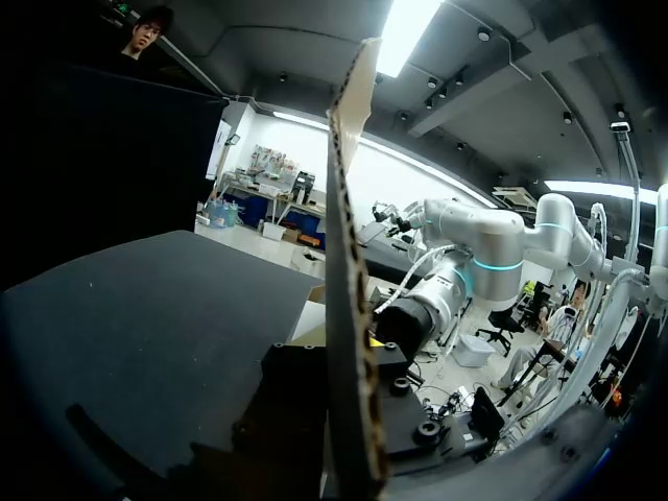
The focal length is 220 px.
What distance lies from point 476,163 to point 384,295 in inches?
172.84

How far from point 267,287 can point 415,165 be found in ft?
16.50

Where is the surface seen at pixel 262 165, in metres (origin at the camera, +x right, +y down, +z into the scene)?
(-1.679, -1.827, 4.642)

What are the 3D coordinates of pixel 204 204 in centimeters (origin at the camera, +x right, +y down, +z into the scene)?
(-94.2, -29.3, 136.0)

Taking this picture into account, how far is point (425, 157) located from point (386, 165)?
909mm

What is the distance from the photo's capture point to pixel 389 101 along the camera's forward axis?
3.65m

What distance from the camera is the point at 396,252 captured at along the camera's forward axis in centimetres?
205.5

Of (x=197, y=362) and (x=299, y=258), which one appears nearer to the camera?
(x=197, y=362)

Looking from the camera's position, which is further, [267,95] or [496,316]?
[267,95]

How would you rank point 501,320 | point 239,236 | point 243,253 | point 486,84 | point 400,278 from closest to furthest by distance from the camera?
point 243,253, point 400,278, point 486,84, point 501,320, point 239,236

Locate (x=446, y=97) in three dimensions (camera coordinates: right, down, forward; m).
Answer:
(1.621, -2.164, 2.401)

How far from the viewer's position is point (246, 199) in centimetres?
425.0

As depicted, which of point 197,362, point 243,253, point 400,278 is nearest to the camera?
point 197,362

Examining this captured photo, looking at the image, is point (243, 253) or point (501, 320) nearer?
point (243, 253)

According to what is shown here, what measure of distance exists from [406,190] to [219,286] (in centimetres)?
489.3

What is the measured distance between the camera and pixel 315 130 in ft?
15.08

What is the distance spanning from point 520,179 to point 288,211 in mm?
5330

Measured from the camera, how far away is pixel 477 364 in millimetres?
1706

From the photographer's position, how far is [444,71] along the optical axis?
204.1 centimetres

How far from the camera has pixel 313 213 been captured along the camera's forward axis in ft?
14.54

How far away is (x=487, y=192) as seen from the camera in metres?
4.41

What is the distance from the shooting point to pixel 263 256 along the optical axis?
3013mm

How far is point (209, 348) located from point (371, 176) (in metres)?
4.83
